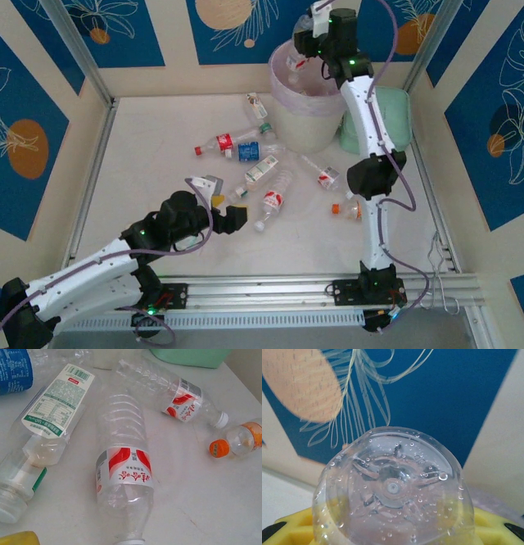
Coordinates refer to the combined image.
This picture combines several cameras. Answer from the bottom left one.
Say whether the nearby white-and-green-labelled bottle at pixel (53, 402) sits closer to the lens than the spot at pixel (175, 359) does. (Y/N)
Y

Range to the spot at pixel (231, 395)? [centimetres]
57.1 centimetres or so.

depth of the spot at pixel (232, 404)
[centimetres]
Roughly 54.9 centimetres.

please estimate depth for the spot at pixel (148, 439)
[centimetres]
About 37.9 centimetres.

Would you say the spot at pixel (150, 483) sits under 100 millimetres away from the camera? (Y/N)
N

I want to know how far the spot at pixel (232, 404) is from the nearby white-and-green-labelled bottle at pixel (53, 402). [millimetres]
I get 433 millimetres.

